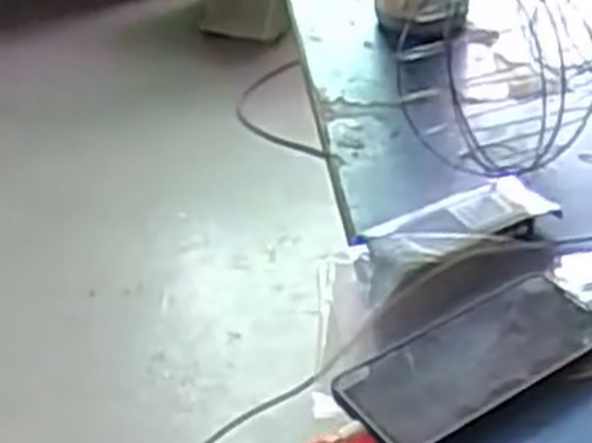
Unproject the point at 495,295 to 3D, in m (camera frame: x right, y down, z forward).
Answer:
(0.128, 0.048, 0.667)

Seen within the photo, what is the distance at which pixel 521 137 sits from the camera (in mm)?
908

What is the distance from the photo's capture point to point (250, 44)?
9.664ft

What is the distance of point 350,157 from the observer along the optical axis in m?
0.86

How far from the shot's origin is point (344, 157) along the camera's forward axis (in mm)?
855

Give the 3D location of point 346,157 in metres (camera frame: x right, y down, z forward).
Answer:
(0.042, -0.052, 0.853)

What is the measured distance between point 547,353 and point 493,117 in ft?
1.18

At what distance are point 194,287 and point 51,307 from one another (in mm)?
319

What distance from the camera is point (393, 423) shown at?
1.936 ft

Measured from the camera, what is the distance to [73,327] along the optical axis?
200.4cm

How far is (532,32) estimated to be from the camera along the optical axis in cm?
92.3

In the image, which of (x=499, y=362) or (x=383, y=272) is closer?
(x=499, y=362)

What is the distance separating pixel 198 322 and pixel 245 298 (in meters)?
0.09

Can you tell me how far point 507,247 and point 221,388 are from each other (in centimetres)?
101.9

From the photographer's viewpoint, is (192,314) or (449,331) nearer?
(449,331)

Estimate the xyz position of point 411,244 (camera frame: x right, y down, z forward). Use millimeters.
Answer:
(76, 15, 685)

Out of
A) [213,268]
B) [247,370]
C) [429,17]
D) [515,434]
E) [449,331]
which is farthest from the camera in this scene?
[213,268]

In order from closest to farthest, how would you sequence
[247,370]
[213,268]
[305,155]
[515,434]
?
[515,434], [247,370], [213,268], [305,155]

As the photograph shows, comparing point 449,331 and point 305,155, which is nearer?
point 449,331

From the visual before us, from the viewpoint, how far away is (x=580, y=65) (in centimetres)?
89.9

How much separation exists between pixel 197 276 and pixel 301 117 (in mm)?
539

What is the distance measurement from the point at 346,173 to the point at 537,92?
209 millimetres

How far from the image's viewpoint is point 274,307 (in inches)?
70.17
